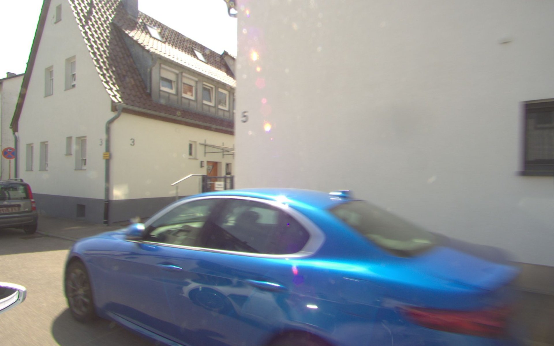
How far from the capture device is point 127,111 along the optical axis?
9222mm

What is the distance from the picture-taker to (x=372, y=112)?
5.03 metres

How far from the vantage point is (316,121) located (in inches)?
219

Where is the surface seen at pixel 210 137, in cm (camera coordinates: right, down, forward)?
(-300, -176, 1270)

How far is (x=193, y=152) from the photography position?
1212 cm

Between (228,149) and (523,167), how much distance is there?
11478 millimetres

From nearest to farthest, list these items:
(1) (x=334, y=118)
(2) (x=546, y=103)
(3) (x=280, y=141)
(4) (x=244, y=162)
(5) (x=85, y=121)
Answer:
(2) (x=546, y=103)
(1) (x=334, y=118)
(3) (x=280, y=141)
(4) (x=244, y=162)
(5) (x=85, y=121)

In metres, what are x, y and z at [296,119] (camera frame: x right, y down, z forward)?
(0.38, -1.16, 5.80)

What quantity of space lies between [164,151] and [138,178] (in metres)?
1.41

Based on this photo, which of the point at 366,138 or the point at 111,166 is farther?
the point at 111,166

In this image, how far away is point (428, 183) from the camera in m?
4.55

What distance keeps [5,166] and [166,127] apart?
1464 centimetres

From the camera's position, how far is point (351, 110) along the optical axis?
17.1ft

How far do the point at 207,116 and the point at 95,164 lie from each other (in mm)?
4847

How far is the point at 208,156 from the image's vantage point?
12.6 meters

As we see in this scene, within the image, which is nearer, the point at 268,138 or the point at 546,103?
the point at 546,103

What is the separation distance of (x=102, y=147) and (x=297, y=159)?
7336 millimetres

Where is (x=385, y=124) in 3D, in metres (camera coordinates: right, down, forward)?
(1.88, -0.90, 4.90)

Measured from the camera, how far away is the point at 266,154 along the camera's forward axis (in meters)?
6.19

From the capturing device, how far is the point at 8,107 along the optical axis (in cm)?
1782

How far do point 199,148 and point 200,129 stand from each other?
784 millimetres

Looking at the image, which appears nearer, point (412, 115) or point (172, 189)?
point (412, 115)

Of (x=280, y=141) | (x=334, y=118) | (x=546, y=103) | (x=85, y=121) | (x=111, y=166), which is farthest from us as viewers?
(x=85, y=121)
